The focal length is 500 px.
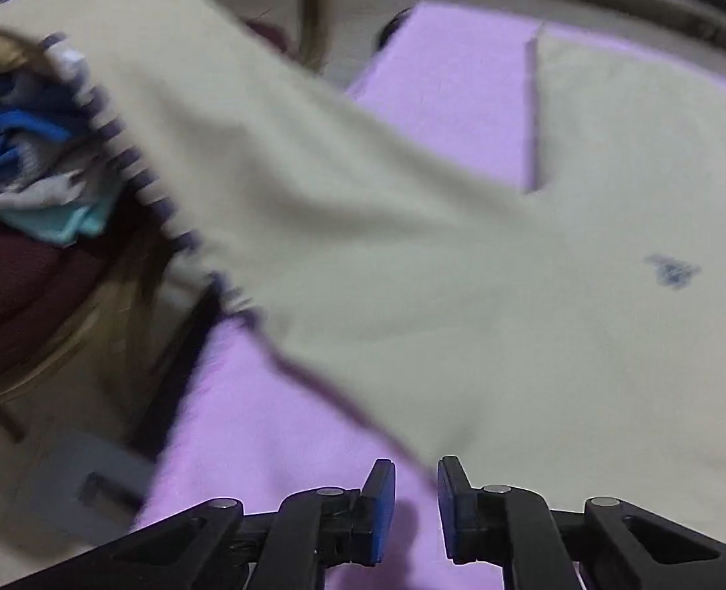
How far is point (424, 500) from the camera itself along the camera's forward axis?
0.181 m

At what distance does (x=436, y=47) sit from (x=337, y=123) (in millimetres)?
248

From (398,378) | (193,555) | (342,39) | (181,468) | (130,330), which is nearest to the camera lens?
(193,555)

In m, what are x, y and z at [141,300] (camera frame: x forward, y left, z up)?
(0.270, 0.129, 0.000)

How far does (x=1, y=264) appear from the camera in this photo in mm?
211

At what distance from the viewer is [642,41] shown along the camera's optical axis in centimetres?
157.6

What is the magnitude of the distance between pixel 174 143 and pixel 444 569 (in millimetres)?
223

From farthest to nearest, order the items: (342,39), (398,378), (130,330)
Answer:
(342,39) > (130,330) > (398,378)

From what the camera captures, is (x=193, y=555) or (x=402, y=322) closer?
(x=193, y=555)

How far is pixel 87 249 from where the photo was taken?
24.0 cm

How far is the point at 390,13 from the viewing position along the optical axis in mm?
1613

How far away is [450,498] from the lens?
0.106 m

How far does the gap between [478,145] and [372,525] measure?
30.2cm

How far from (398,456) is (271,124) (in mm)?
179

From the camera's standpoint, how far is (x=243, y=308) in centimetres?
24.4

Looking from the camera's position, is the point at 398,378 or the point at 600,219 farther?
the point at 600,219

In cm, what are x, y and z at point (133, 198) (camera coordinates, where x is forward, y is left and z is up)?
(25.7, 13.0, 5.7)

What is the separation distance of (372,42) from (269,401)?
58.25 inches

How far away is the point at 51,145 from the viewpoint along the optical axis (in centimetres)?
21.9

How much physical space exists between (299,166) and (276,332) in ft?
0.293

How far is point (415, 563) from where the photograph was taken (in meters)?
0.165

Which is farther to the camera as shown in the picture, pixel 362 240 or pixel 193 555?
pixel 362 240

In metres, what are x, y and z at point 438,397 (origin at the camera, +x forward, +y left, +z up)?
(0.213, -0.033, -0.045)
